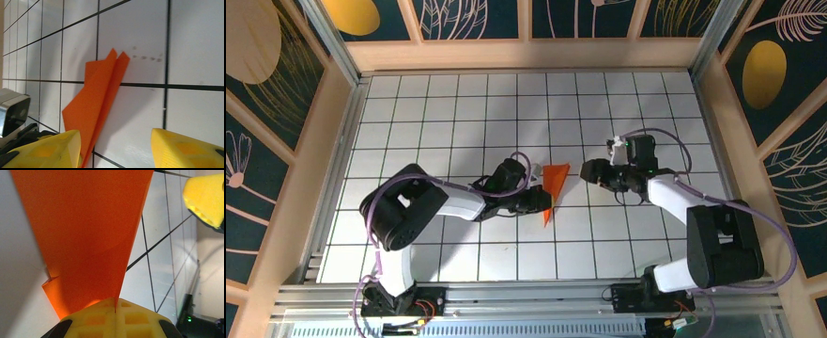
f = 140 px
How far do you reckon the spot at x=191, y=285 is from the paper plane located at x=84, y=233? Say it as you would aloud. forty-five centimetres
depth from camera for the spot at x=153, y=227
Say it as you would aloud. nineteen centimetres
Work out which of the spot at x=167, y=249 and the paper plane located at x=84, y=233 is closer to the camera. the paper plane located at x=84, y=233
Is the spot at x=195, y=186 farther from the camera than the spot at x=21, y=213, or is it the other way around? the spot at x=195, y=186
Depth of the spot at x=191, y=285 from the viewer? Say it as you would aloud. forty-four centimetres
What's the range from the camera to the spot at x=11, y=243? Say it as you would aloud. seven centimetres
